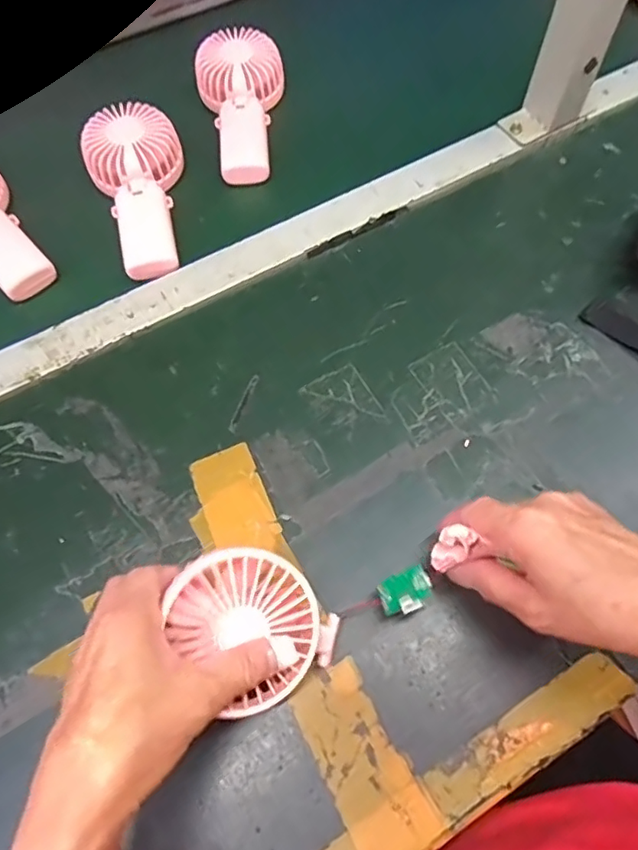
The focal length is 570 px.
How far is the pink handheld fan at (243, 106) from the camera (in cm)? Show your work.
Edge pixels: (232, 27), (257, 184)
Real size: about 15.3 cm
Apparent size = sqrt((257 - 232)^2 + (184 - 27)^2) = 159 px
Depth = focal length * real size / apparent size = 570 * 15.3 / 159 = 54.8 cm
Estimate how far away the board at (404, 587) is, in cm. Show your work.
Edge pixels: (380, 604), (431, 581)
Real size: about 3.3 cm
Apparent size = sqrt((431 - 380)^2 + (604 - 581)^2) = 56 px
Depth = focal length * real size / apparent size = 570 * 3.3 / 56 = 33.6 cm
